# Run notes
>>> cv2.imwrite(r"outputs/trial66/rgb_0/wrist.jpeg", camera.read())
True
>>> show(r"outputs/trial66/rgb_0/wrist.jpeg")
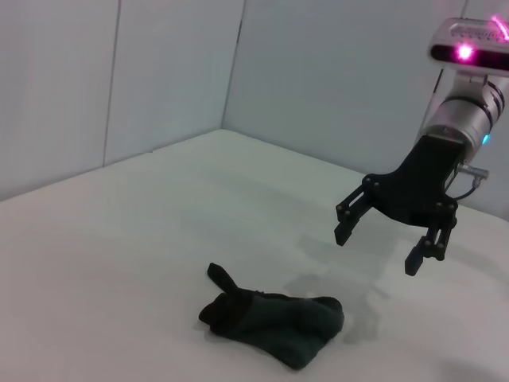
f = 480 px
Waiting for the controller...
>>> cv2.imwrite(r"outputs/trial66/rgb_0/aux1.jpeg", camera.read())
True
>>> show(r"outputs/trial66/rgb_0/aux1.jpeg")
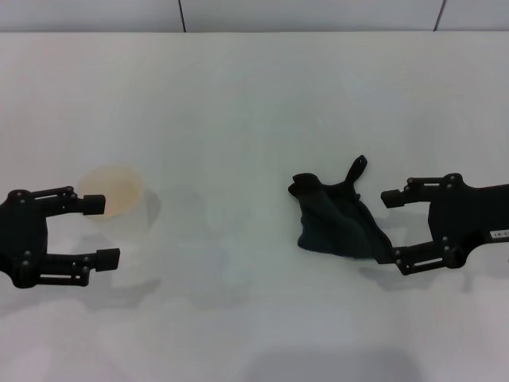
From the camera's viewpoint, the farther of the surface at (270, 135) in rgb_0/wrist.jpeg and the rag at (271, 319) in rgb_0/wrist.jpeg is the surface at (270, 135) in rgb_0/wrist.jpeg.
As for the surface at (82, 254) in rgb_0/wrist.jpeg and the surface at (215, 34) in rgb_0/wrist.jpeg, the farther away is the surface at (215, 34) in rgb_0/wrist.jpeg.
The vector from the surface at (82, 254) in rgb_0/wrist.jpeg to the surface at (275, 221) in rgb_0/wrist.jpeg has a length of 27.0 cm.
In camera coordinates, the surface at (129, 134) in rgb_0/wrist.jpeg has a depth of 73.9 cm.
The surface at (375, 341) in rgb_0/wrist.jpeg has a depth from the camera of 47.1 cm.
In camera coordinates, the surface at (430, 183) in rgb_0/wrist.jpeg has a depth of 45.6 cm.
